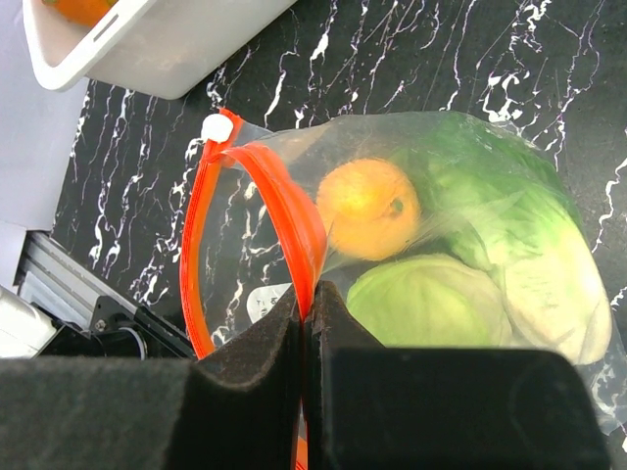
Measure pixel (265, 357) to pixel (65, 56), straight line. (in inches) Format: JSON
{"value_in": 18.2}
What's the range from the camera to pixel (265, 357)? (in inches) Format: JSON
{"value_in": 3.2}
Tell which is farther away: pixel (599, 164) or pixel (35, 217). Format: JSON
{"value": "pixel (35, 217)"}
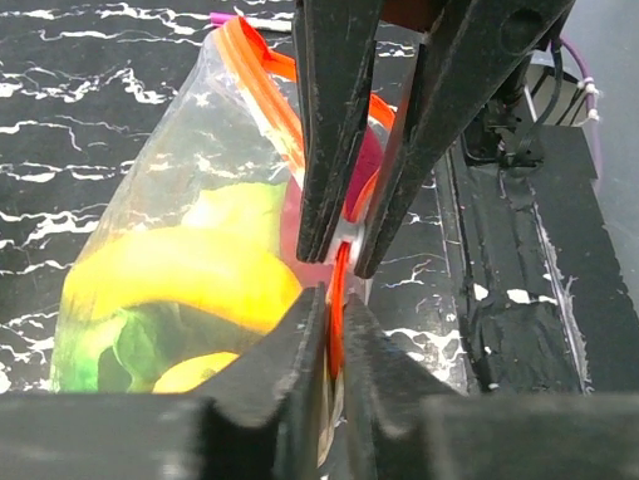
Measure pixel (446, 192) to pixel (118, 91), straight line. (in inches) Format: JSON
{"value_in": 12.8}
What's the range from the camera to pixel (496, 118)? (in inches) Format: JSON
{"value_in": 19.3}
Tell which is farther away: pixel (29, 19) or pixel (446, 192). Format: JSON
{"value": "pixel (29, 19)"}
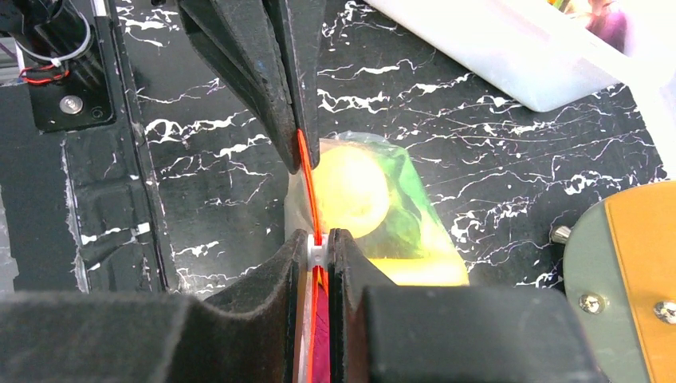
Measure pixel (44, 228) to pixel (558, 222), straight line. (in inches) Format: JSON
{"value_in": 23.2}
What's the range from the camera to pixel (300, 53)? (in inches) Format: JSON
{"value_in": 4.8}
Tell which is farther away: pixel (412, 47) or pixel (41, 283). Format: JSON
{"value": "pixel (412, 47)"}
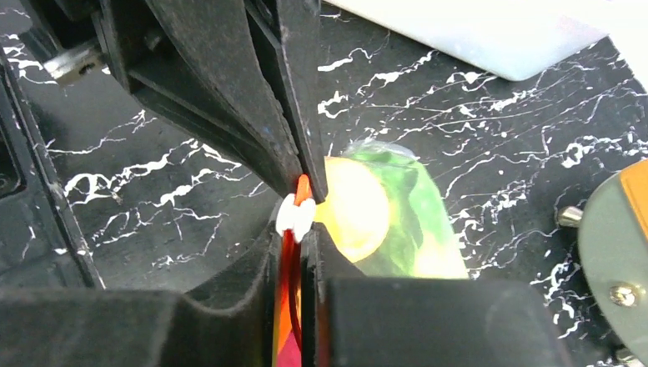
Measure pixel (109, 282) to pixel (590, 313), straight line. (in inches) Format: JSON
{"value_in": 19.1}
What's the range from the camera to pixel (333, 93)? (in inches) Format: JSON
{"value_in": 15.4}
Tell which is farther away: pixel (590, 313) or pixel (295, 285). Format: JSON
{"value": "pixel (590, 313)"}
